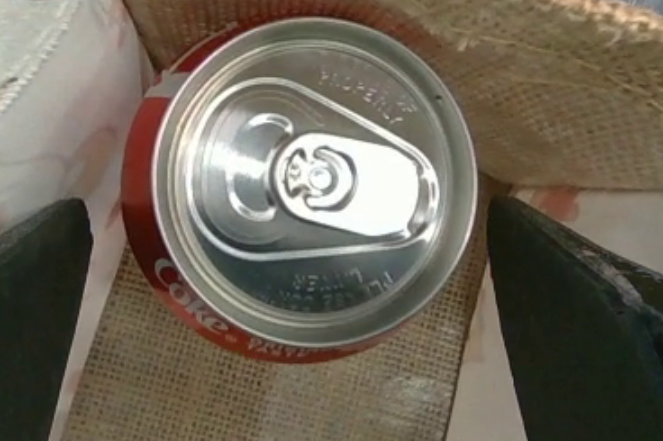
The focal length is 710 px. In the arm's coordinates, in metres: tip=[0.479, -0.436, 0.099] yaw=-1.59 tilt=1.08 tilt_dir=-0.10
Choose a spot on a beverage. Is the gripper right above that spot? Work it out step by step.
Beverage: pixel (310, 182)
Where the gripper would land: (284, 209)
Gap right in the picture ≈ 0.000 m
Gap up in the picture ≈ 0.002 m
Picture right, in the arm's axes = (cos(yaw), sin(yaw)) = (cos(-1.59), sin(-1.59)) = (-0.019, -1.000)
Picture up, in the arm's axes = (-sin(yaw), cos(yaw)) = (1.000, -0.019)
Move = gap right × picture right + gap up × picture up = 0.000 × (-0.019, -1.000) + 0.002 × (1.000, -0.019) = (0.002, 0.000) m
Goal = tip + move = (0.479, -0.436) + (0.002, 0.000) = (0.481, -0.436) m
Length of the move = √(0.002² + 0.000²) = 0.002 m
Lined up (within 0.02 m)? 0.002 < 0.02, so yes
